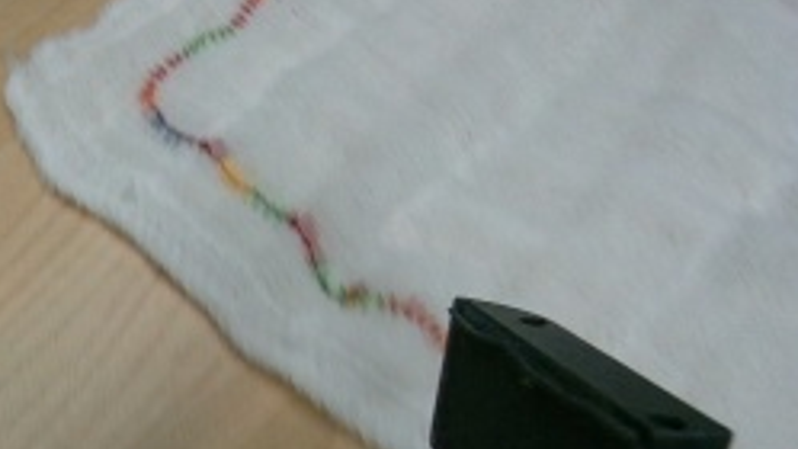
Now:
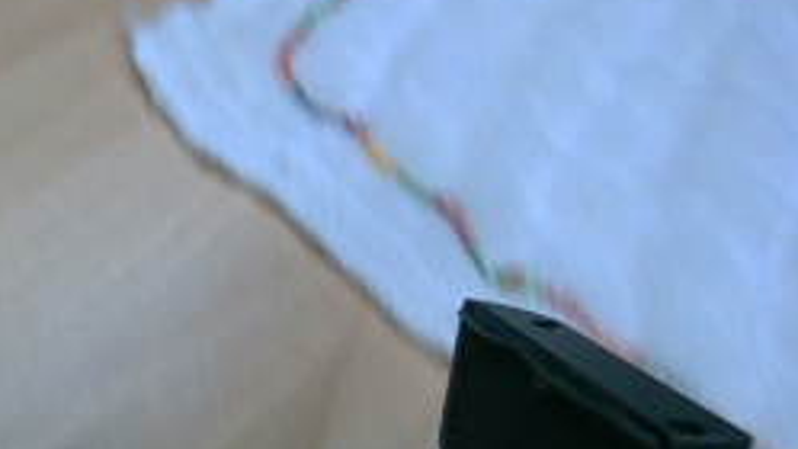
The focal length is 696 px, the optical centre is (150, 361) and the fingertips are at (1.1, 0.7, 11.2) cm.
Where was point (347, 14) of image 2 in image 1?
[237, 40]
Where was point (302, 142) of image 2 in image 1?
[153, 168]
